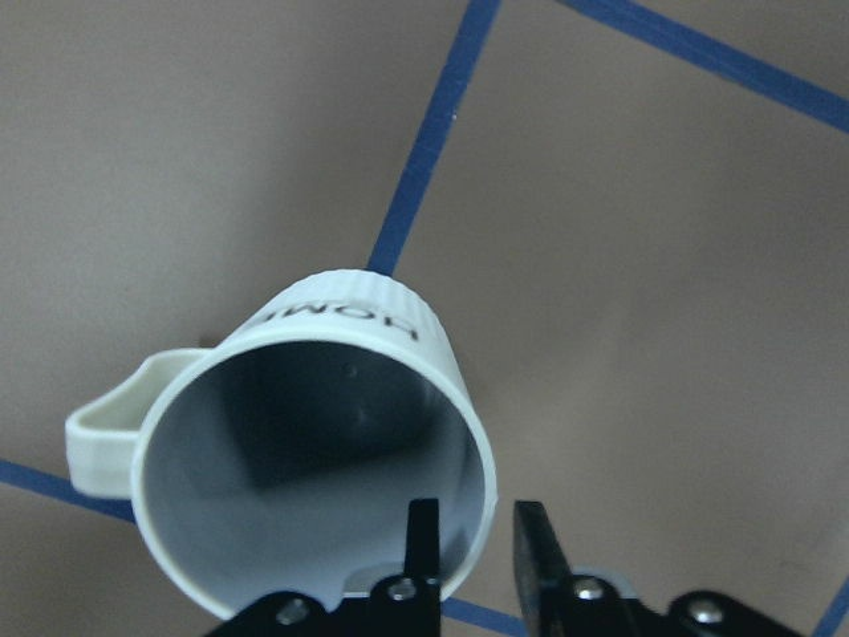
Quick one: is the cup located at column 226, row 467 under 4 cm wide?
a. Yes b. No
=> b
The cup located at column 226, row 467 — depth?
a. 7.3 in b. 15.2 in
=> a
